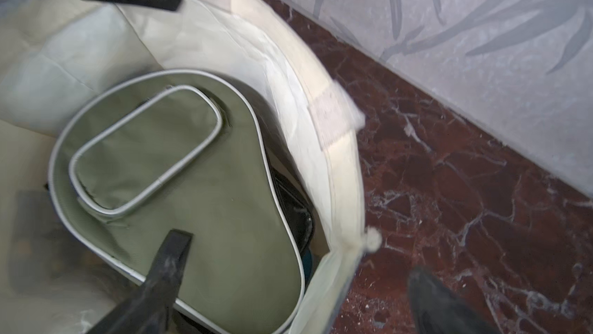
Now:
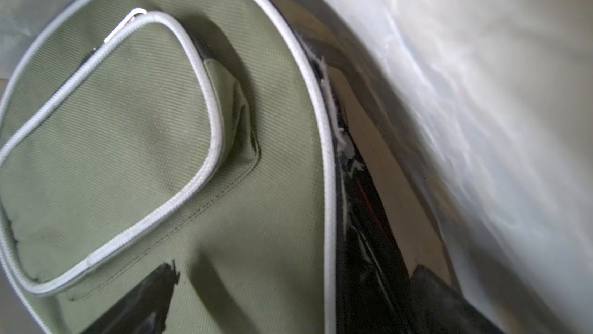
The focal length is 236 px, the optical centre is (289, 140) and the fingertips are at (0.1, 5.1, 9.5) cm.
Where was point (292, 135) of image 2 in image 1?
[244, 119]
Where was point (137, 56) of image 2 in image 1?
[173, 101]
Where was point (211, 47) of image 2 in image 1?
[211, 95]
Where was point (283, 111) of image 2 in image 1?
[239, 113]
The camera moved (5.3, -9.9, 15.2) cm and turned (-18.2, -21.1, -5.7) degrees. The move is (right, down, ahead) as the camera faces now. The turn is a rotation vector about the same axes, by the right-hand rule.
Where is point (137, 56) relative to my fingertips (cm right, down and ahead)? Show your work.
Match in image 1: (173, 101)
Lens distortion: small
Corrected for the turn = (173, 101) rotated by (18.2, 21.1, 5.7) degrees = (270, 17)
Shift in x = 270 − 137 = 133 px
Pixels from centre = 270 − 289 = -19 px
Depth = (focal length × move right − pixels from centre × move ahead) / shift = (236 × 5.3 − (-19) × 15.2) / 133 = (1250.8 − (-288.8)) / 133 = 1539.6 / 133 = 11.6 cm
Right of the camera ≈ -7.5 cm
Down from the camera ≈ -3.8 cm
Offset = (right, down, depth) − fingertips = (-7.5, -3.8, 11.6) − (0.1, 5.1, 9.5) = (-7.6, -8.9, 2.1) cm
If I closed now, would that point be between the fingertips? no
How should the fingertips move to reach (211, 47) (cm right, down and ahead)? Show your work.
Match in image 1: (211, 95)
Lens distortion: small
Corrected for the turn = (211, 95) rotated by (18.2, 21.1, 5.7) degrees = (306, 9)
Shift in x = 306 − 211 = 95 px
Pixels from centre = 306 − 289 = 17 px
Depth = (focal length × move right − pixels from centre × move ahead) / shift = (236 × 5.3 − 17 × 15.2) / 95 = (1250.8 − 258.4) / 95 = 992.4 / 95 = 10.4 cm
Right of the camera ≈ -3.4 cm
Down from the camera ≈ -3.8 cm
Offset = (right, down, depth) − fingertips = (-3.4, -3.8, 10.4) − (0.1, 5.1, 9.5) = (-3.5, -8.9, 0.9) cm
If I closed now, would that point be between the fingertips? no
